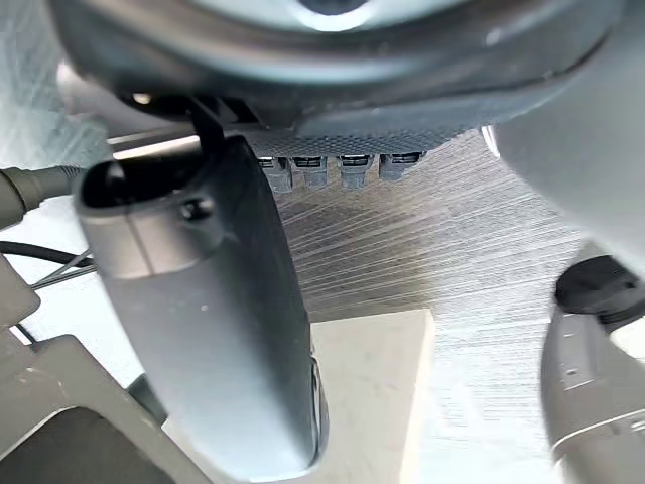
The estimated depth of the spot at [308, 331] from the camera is 8.9 cm.
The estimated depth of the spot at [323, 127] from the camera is 6.5 cm.
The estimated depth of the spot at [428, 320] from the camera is 81.2 cm.
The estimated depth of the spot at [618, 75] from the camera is 7.3 cm.
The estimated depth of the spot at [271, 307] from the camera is 6.2 cm.
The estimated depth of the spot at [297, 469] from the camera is 7.0 cm.
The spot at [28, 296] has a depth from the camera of 26.4 cm.
